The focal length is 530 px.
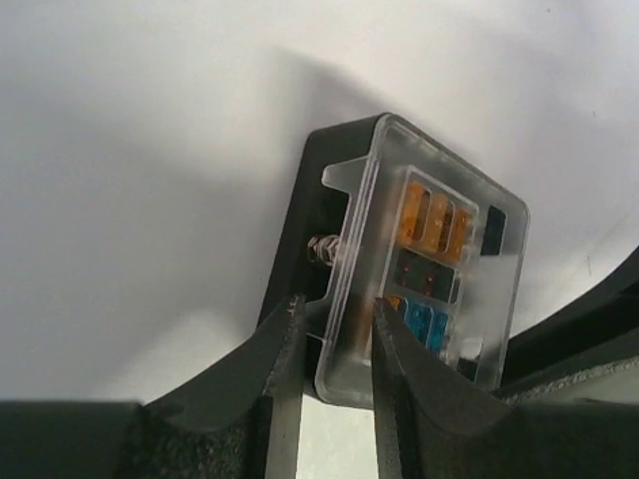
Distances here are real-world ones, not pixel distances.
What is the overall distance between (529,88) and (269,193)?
171mm

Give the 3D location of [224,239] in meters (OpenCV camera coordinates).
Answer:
(-0.028, 0.000, 0.159)

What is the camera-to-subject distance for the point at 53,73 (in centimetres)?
12.9

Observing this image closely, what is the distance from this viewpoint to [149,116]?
0.144 meters

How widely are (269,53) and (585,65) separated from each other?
0.228 metres

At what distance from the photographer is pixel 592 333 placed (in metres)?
0.184

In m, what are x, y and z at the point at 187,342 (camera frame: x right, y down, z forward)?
(-0.037, 0.029, 0.153)

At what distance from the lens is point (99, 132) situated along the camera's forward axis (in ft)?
0.446

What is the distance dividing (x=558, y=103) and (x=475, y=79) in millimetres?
79

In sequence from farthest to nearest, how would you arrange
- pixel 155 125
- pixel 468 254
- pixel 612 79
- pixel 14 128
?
pixel 612 79 → pixel 468 254 → pixel 155 125 → pixel 14 128

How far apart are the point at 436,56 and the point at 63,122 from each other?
0.492 feet

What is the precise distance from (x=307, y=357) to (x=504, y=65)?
0.601 ft

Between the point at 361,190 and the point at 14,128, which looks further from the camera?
the point at 361,190

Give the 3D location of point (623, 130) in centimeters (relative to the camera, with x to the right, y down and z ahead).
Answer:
(20.4, -7.3, 34.6)

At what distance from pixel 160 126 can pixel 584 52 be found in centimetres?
26.8

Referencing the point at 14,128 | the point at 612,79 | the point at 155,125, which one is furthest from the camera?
the point at 612,79

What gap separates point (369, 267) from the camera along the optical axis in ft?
0.491

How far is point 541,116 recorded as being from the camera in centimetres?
27.6

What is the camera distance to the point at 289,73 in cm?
17.3

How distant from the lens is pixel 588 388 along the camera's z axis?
17.4cm

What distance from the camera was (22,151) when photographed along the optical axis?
0.125 meters

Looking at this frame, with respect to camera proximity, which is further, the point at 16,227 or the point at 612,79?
the point at 612,79

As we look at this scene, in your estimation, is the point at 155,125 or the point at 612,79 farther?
the point at 612,79
